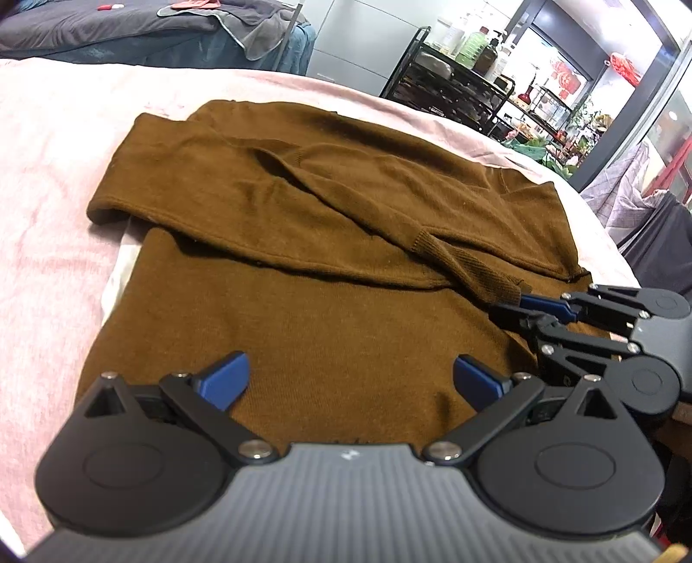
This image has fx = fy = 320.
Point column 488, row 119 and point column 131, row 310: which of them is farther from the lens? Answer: point column 488, row 119
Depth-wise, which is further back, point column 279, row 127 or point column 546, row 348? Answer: point column 279, row 127
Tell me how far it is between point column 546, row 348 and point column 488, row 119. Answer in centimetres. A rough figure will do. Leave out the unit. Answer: 102
